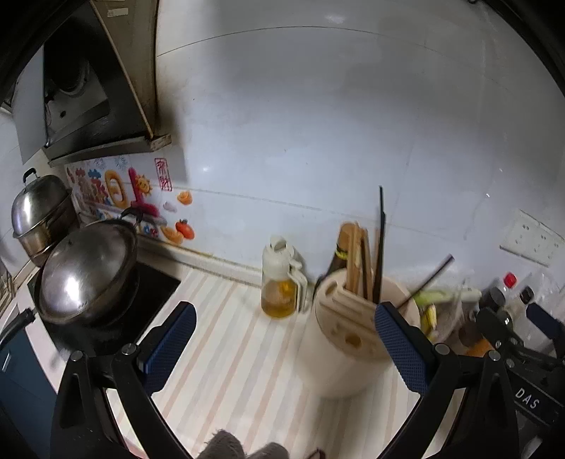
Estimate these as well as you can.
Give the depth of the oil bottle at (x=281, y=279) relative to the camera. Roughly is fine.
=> about 14in
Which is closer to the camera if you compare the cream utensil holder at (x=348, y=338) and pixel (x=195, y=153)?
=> the cream utensil holder at (x=348, y=338)
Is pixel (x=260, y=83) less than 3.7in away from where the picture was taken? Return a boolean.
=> false
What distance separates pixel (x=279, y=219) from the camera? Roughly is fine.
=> about 14in
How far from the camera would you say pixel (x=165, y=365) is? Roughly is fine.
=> about 3in
